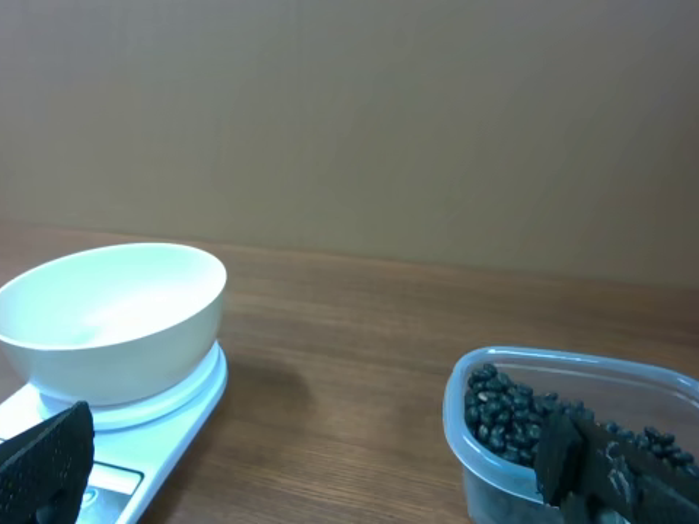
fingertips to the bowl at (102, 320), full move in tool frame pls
left by 19.0 centimetres, down by 14.3 centimetres, forward by 27.2 centimetres
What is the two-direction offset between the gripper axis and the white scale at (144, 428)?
left by 12.4 centimetres, down by 16.8 centimetres
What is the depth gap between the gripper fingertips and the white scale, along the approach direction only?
approx. 17.3 centimetres
